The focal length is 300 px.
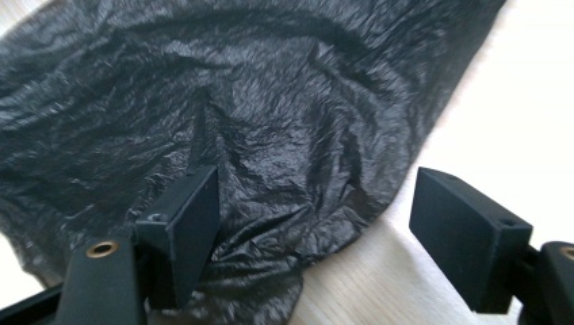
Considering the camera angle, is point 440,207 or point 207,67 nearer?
point 440,207

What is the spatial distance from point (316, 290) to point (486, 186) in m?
0.087

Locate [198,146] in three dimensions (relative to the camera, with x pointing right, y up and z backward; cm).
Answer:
(-4.1, 0.7, -13.5)

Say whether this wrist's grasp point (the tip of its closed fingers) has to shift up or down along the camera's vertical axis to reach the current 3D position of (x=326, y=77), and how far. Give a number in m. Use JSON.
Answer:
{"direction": "up", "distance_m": 0.048}

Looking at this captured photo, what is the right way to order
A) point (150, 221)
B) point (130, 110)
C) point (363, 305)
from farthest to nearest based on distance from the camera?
point (130, 110)
point (363, 305)
point (150, 221)

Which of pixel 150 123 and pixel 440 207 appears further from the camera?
pixel 150 123

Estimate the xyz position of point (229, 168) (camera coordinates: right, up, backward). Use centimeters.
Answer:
(-2.4, -0.3, -12.3)

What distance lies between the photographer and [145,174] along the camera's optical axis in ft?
0.426

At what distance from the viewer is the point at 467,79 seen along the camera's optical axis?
0.490 ft

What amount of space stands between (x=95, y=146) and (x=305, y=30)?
0.126 meters

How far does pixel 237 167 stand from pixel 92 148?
0.249 feet

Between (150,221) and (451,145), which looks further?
(451,145)

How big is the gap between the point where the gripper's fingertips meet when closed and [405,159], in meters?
0.038

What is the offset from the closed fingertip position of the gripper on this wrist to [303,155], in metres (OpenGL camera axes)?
(-0.002, 0.010, -0.009)

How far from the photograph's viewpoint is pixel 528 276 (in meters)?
0.061

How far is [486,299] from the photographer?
68mm

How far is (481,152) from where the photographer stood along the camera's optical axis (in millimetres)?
133

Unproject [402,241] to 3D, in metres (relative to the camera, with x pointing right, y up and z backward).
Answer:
(0.045, -0.031, -0.113)

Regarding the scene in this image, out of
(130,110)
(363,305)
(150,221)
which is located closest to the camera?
(150,221)

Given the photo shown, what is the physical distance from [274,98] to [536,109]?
126 mm

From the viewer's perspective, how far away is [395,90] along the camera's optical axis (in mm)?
135

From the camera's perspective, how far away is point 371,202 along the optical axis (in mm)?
104

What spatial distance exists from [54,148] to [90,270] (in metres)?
0.118

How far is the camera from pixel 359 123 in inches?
4.90

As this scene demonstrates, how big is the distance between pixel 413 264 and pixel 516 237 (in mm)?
64

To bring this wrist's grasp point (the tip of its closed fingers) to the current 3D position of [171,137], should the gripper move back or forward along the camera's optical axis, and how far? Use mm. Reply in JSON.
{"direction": "forward", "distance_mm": 28}

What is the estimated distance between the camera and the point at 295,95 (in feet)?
0.462
